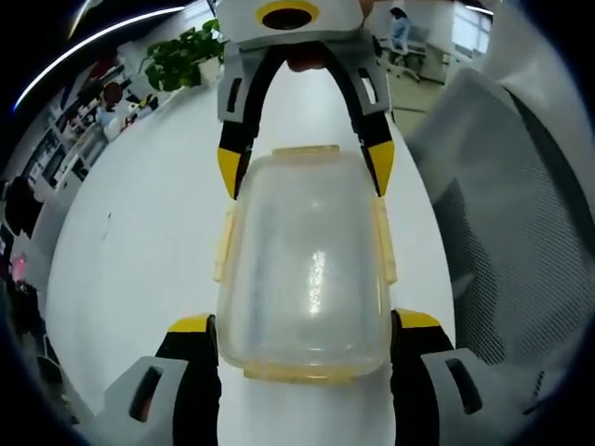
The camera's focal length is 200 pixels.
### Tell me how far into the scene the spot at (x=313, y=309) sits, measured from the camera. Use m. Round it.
0.15m

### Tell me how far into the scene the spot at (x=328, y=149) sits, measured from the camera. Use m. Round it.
0.18m

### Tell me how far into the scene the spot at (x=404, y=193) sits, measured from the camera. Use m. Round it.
0.22m

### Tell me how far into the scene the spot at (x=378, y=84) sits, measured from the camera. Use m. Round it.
0.10m

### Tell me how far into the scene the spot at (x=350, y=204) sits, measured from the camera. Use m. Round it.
0.19m

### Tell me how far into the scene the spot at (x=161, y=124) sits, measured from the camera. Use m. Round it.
0.46m

